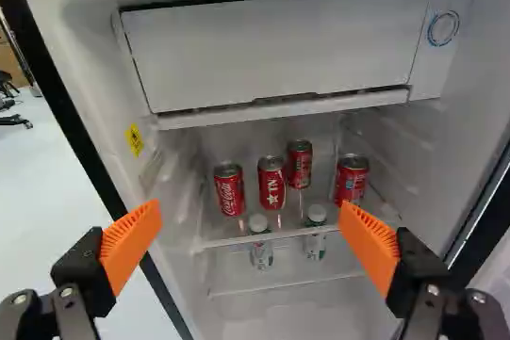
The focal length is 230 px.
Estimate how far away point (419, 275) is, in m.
0.10
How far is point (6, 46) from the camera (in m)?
3.54
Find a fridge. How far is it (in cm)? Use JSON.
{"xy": [186, 53], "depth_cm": 24.3}
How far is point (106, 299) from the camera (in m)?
0.11
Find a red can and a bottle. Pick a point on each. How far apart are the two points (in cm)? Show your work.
Red can: pixel (270, 168), depth ~ 43.1 cm
Bottle: pixel (261, 250), depth ~ 51.7 cm
Offset across the image ~ 19.6 cm
Depth offset = 51.7 - 43.1 = 8.6 cm
Distance = sqrt(offset across the image**2 + depth offset**2) = sqrt(19.6**2 + 8.6**2) = 21.4 cm
